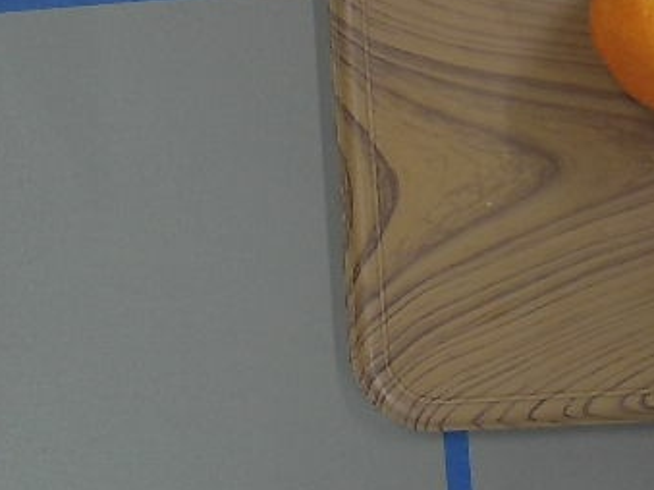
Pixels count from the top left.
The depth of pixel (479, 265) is 0.36 m.
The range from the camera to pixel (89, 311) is 0.37 m.
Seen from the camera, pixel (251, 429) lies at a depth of 0.37 m.
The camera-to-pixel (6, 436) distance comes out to 0.37 m.
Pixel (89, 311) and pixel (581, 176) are 0.21 m apart.
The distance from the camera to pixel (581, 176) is 0.36 m.
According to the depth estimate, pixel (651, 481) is 0.37 m from the camera.
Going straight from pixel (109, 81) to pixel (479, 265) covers 0.17 m.
